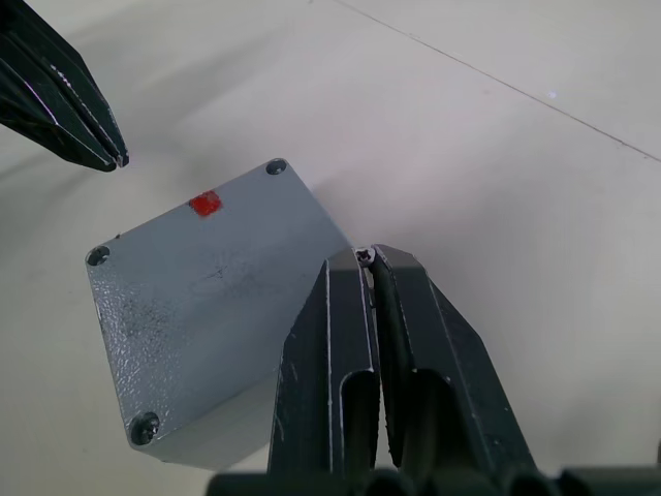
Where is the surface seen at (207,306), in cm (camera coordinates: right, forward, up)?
(-3.5, 11.3, -1.7)

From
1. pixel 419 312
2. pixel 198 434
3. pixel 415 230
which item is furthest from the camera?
pixel 415 230

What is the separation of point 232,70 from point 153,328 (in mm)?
226

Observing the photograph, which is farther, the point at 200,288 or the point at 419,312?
the point at 200,288

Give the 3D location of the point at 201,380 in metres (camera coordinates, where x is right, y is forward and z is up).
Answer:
(-0.033, 0.100, -0.034)

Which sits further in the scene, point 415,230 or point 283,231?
point 415,230

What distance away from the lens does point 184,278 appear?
4.67 inches

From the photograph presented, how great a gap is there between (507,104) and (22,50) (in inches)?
9.13

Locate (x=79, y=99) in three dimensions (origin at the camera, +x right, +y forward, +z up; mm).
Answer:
(-86, 135, 49)

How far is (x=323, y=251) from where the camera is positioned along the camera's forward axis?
11.9 centimetres

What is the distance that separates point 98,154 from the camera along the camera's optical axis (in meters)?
0.14

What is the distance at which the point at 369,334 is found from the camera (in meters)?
0.07

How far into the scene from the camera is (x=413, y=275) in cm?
7.9

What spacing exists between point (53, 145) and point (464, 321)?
14.2 cm

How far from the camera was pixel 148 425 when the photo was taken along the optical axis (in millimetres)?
97

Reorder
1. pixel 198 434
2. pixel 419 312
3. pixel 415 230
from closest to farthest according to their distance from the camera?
pixel 419 312, pixel 198 434, pixel 415 230

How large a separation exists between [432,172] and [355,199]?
0.04m

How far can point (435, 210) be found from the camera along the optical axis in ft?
0.66

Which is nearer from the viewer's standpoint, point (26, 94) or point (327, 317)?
point (327, 317)

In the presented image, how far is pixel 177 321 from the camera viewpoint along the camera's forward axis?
11.1 cm

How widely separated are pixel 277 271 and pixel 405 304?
0.06 metres

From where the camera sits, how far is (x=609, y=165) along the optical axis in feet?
0.67

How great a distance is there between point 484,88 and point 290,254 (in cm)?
19.4
